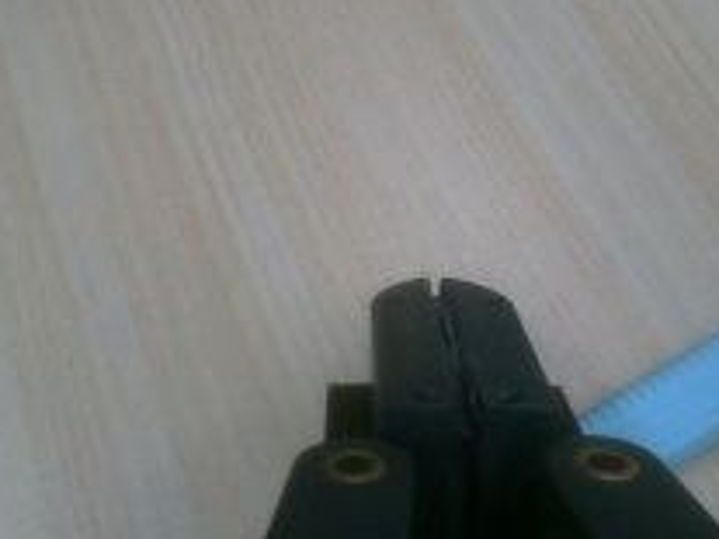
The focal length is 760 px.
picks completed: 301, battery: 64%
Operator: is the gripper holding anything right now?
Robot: no, its jaws look nearly shut with nothing between them.
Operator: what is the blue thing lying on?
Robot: the pale wood-grain surface
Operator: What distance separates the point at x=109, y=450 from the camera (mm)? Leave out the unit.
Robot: 112
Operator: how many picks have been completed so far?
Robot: 301 picks have been completed.
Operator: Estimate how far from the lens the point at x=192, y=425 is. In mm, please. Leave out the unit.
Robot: 112
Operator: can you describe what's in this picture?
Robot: a black two-fingered gripper reaches in from the bottom over a pale surface with a wood-grain pattern. part of a light blue object with a ridged-looking edge shows at the lower right. the rest of the surface is empty, and the picture is a bit blurry.
